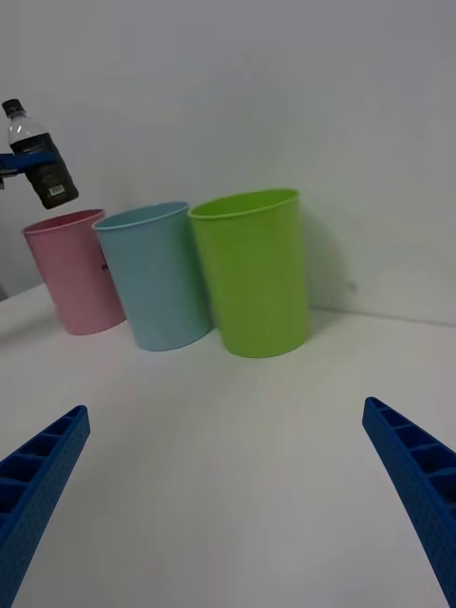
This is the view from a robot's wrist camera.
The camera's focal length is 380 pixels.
Prompt: How far is the dark label at pixel <52, 180> beyond the surface at <306, 450> as seen from the camera in cm? A rough figure will do.
Response: 18 centimeters

Prompt: How far is the surface at <183, 277> beyond the surface at <234, 441> as seen from the camera in cm? A rough figure will do.
Response: 16 centimeters

Prompt: How far is the surface at <310, 306> beyond the surface at <216, 270> as seen from the camera in cm? A rough figure will do.
Response: 15 centimeters

Prompt: How far is the surface at <111, 126> beyond the surface at <417, 557> as seen from the camera in cm? A rough figure will do.
Response: 44 centimeters

Prompt: how far apart the surface at <306, 450> and the dark label at pixel <52, 180>
Answer in cm. A rough figure will do.
Response: 53 centimeters

